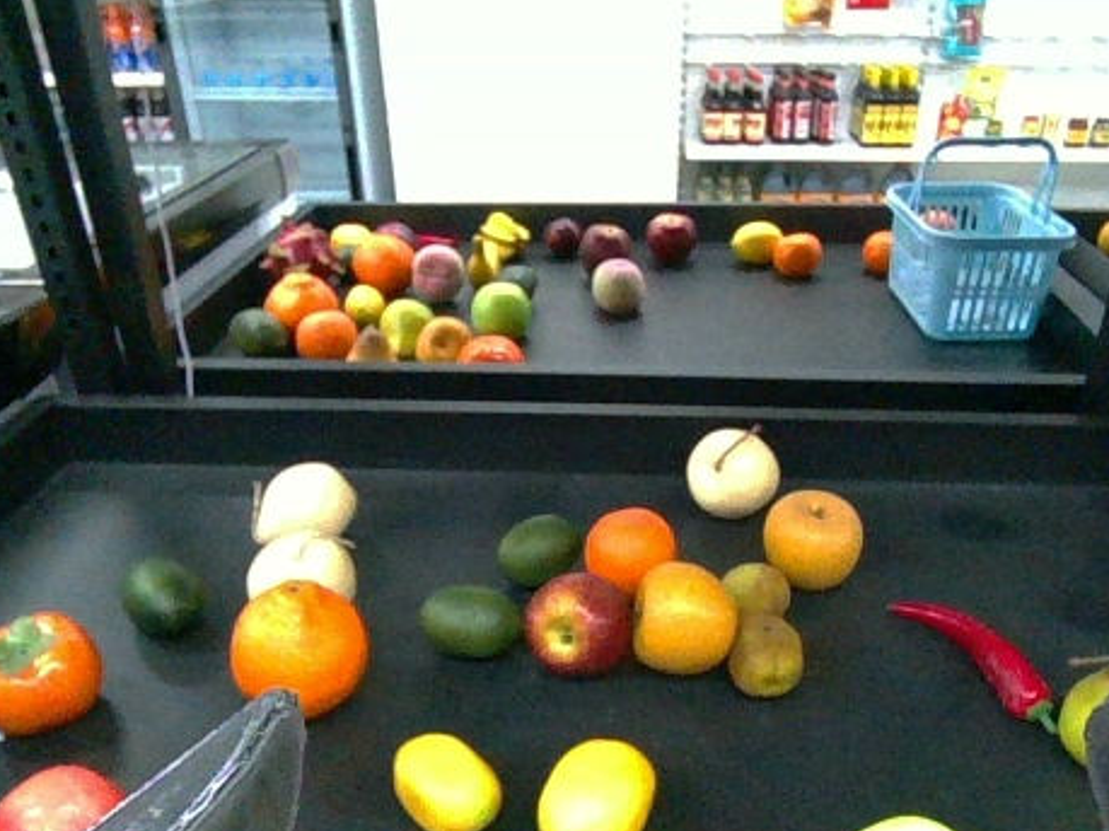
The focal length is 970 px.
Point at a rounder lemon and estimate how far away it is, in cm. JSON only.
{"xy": [445, 781], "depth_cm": 60.0}
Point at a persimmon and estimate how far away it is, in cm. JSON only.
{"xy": [32, 672], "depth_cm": 65.6}
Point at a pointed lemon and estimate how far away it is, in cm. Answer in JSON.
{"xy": [597, 803], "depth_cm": 57.8}
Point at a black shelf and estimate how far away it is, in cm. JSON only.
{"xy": [972, 537], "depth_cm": 90.3}
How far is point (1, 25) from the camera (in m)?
0.82
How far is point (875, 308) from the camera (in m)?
1.47
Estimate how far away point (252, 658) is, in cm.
66.6
